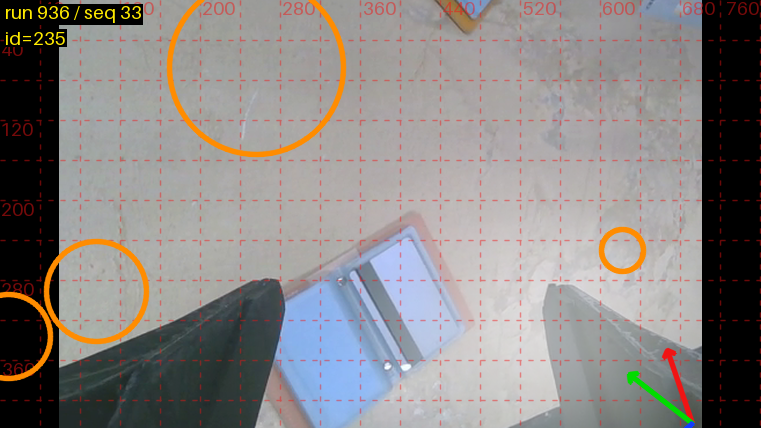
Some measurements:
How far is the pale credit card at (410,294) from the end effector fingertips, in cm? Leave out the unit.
23.1

